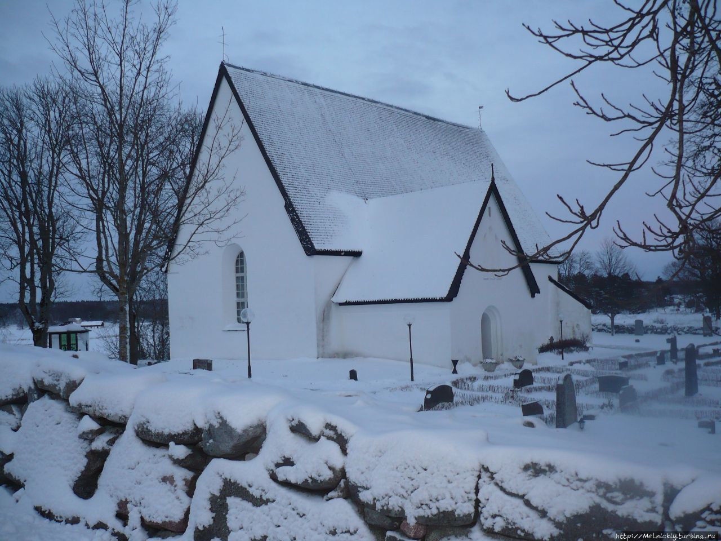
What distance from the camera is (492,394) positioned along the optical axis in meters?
11.3

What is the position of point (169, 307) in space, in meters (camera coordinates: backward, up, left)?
(-20.92, -1.39, 7.06)

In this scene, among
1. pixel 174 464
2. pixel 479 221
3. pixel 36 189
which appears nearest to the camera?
pixel 174 464

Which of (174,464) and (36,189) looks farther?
(36,189)

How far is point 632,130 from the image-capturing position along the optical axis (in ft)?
11.1

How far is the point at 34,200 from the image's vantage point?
19094 millimetres

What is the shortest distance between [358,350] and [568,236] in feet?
47.5

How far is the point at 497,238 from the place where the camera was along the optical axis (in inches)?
685

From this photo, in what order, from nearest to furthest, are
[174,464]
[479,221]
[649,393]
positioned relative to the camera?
[174,464]
[649,393]
[479,221]

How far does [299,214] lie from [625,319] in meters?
15.1

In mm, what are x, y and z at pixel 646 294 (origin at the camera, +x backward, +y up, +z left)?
(-3076, -130, -1556)

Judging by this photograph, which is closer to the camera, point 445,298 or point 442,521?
point 442,521

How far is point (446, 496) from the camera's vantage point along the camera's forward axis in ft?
9.40

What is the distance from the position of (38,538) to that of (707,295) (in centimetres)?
550

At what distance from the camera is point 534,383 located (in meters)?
12.9

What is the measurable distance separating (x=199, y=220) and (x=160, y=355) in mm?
18221

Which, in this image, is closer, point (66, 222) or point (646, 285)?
point (646, 285)

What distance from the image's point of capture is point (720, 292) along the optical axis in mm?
4109

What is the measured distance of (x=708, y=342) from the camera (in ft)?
27.9

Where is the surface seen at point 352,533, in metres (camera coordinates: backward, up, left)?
(-3.21, -1.49, 0.05)

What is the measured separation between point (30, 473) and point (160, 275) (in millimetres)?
30967

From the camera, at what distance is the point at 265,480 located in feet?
11.8

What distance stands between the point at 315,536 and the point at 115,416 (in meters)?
2.15
